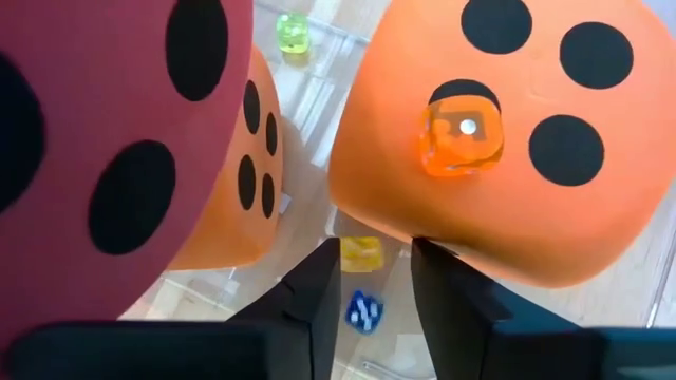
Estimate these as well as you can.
the spot at pixel (500, 291) depth value: 0.07 m
the spot at pixel (292, 40) depth value: 0.21 m
the spot at pixel (409, 364) depth value: 0.18 m
